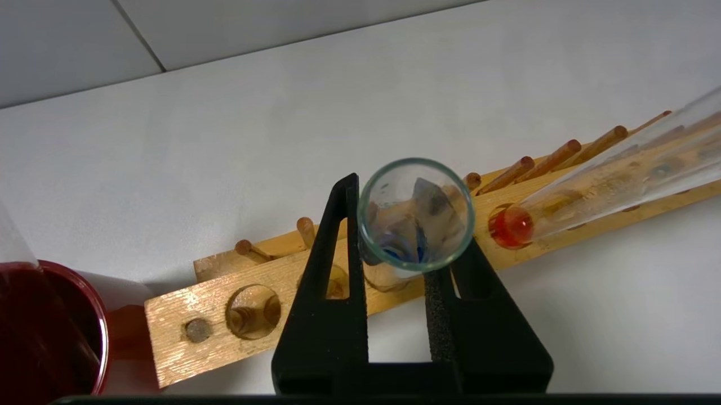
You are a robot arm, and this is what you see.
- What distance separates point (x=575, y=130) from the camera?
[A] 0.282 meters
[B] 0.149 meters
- A
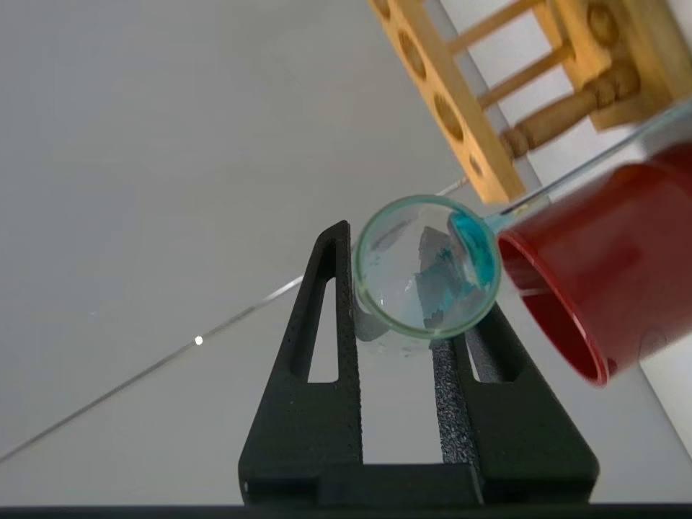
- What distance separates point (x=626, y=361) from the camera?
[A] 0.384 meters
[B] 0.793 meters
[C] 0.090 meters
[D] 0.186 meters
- D
